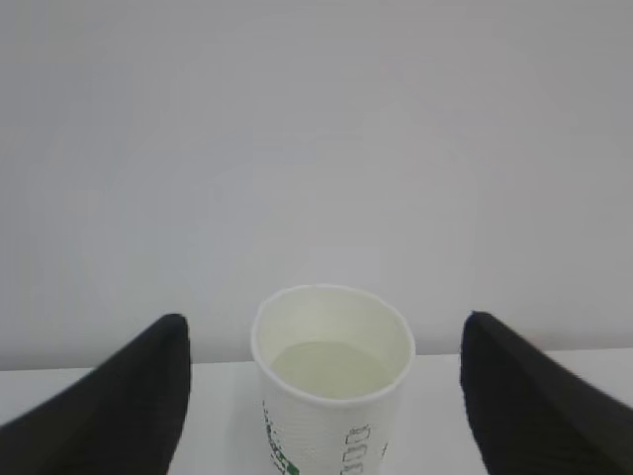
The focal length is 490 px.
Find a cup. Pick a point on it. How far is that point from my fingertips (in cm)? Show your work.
Where the fingertips would meet: at (325, 349), depth ≈ 12.0 cm
Cup: at (335, 425), depth ≈ 21.4 cm
Forward = object depth - fingertip depth = 21.4 - 12.0 = 9.4 cm
Right of the fingertips ≈ 0.6 cm
Down from the fingertips ≈ 5.7 cm
Distance = sqrt(forward^2 + right^2 + down^2) = sqrt(9.4^2 + 0.6^2 + 5.7^2) = 11.0 cm
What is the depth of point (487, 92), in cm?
32.2
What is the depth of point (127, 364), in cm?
9.2
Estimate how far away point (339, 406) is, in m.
0.207
